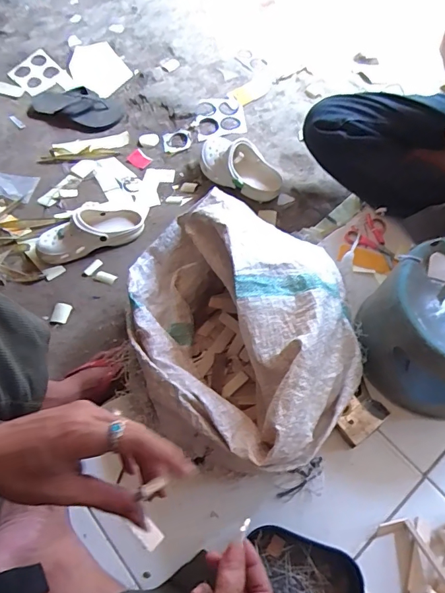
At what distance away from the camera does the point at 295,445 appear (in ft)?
1.70

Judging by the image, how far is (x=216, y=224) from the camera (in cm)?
64.7

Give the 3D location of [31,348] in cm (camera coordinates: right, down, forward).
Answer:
(-27.6, 7.6, 62.5)

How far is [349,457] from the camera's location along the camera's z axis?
2.130 feet

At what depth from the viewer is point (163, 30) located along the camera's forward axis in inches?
51.57

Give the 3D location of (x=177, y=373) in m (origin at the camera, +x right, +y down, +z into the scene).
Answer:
(-0.062, 0.107, 0.599)

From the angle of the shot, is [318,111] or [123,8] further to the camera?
[123,8]

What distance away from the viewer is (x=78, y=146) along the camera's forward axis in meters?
1.12

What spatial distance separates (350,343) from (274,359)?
167 mm

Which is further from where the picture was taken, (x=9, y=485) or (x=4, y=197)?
(x=4, y=197)

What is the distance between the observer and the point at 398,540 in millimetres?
597

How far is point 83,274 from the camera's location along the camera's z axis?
93.7 cm

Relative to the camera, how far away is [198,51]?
127.1cm

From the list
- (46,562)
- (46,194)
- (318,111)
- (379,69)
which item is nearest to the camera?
(46,562)

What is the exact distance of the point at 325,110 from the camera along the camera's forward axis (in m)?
0.85

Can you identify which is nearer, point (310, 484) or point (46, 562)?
point (46, 562)

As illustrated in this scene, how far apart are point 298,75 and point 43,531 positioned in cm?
123.1

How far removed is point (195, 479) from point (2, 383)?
29.5 cm

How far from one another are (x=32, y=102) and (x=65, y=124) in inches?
5.42

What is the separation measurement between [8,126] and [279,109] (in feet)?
2.42

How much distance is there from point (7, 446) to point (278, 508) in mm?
424

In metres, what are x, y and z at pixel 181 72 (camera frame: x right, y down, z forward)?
(-0.120, -0.650, 1.253)

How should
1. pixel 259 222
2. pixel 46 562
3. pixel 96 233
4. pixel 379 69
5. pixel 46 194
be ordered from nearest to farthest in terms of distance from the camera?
pixel 46 562 < pixel 259 222 < pixel 96 233 < pixel 46 194 < pixel 379 69
